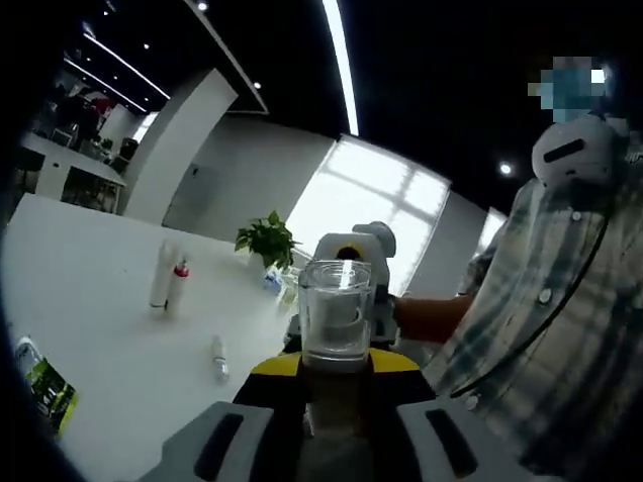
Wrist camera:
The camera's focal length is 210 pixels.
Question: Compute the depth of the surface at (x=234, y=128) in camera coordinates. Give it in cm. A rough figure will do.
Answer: 319 cm

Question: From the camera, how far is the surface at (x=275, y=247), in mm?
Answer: 1206 mm

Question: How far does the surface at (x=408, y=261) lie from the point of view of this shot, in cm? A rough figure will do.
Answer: 249 cm

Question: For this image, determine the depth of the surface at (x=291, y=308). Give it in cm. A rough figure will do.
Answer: 96 cm

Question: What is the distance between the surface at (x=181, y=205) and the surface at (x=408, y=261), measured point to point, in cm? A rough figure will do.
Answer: 365 cm

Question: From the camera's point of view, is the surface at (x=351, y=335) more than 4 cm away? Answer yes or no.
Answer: yes

